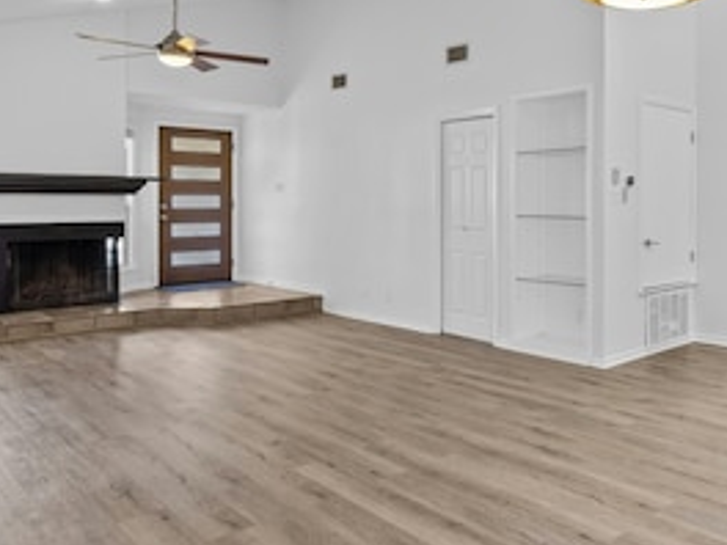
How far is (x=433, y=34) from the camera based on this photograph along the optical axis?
652 centimetres

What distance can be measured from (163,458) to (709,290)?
4.34 m

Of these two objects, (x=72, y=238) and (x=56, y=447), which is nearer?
(x=56, y=447)

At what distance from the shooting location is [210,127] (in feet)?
33.0

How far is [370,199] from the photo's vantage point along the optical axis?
7599mm

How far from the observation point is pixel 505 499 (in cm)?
302

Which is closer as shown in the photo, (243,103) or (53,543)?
(53,543)

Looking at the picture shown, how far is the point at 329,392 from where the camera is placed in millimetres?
4952

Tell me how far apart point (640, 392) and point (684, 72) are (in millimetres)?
2897

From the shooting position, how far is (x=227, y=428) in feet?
14.2

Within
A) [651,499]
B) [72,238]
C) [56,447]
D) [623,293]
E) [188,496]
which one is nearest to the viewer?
[651,499]

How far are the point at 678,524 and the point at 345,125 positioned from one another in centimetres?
605

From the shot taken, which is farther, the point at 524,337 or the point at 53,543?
the point at 524,337

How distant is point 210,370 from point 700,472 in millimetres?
3719

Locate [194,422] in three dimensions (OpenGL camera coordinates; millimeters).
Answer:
(-855, -814, -4467)

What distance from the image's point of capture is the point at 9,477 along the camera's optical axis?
3.82 meters

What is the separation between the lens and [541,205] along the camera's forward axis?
594 cm

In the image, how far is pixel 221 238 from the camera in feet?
33.3

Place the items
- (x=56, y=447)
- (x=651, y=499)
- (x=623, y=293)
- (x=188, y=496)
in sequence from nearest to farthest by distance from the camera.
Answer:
(x=651, y=499) < (x=188, y=496) < (x=56, y=447) < (x=623, y=293)

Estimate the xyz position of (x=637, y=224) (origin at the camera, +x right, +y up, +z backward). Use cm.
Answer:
(218, 37, -532)

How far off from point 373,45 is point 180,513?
17.6 feet

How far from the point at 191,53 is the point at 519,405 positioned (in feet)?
13.3

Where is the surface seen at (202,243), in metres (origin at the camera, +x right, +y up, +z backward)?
(-1.89, 0.42, -10.04)
